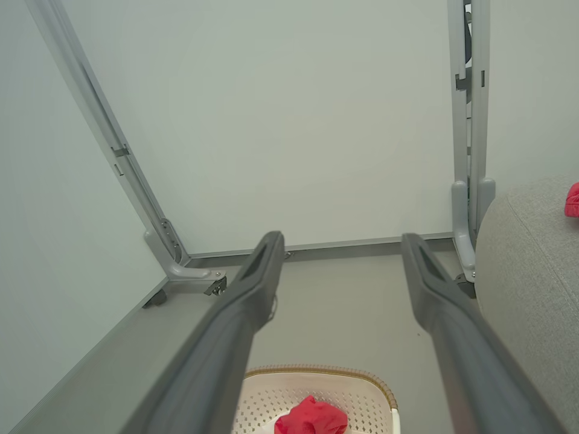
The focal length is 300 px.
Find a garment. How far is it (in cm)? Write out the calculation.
Pixel: (314, 418)
Opposite edges: (286, 414), (345, 414)
Apparent span = 345 − 286 = 59 px
True span ≈ 9.8 cm
Distance = focal length × true span ÷ apparent span = 300 × 9.8 ÷ 59 = 49.8 cm
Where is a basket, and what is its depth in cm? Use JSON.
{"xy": [276, 387], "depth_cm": 50.6}
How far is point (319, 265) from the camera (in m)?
0.99
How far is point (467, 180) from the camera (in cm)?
78.0
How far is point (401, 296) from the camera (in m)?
0.78
